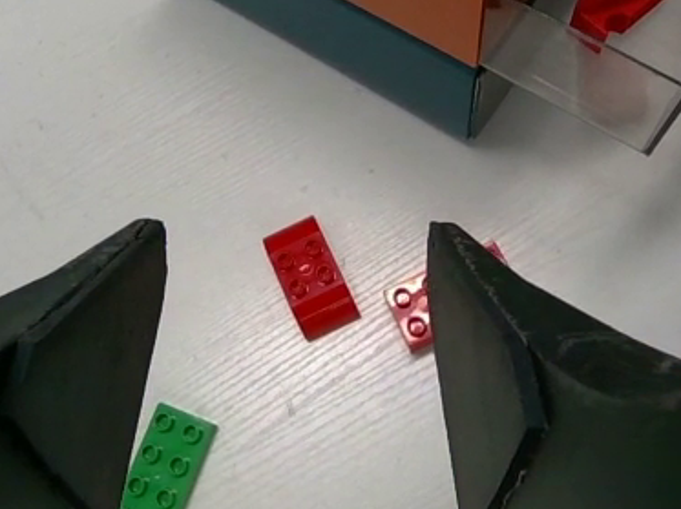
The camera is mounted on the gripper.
Prompt: The green lego at (x=168, y=464) is the destination. Which way should the red lego at (x=314, y=285) be pushed: left or right?
(A) left
(B) right
Response: (A)

Prompt: gripper goes 1 cm forward, fingertips past the green lego at (x=168, y=464)?
(A) No
(B) Yes
Response: (A)

Prompt: Considering only the image's vertical axis, to reach the red lego at (x=314, y=285), which way does the green lego at (x=168, y=464) need to move?
(A) up
(B) down
Response: (A)

